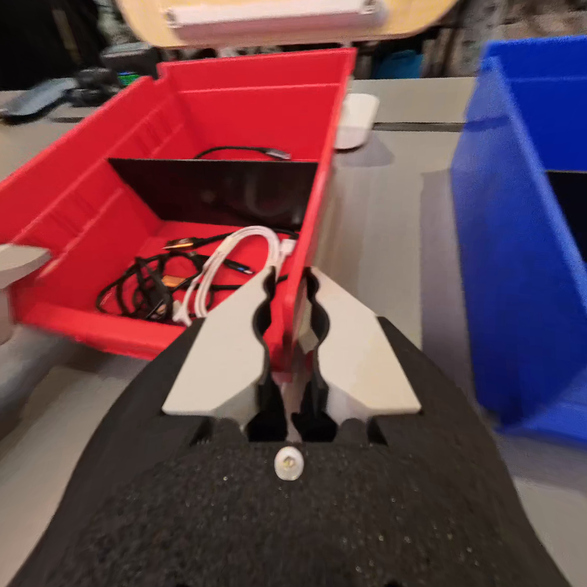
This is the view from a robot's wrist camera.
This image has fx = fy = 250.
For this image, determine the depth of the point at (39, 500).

0.153 m.

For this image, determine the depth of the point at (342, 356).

0.078 m.

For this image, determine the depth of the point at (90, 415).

0.178 m.

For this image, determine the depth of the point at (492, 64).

0.185 m.

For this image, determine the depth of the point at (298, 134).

0.292 m.

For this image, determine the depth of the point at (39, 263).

0.169 m.

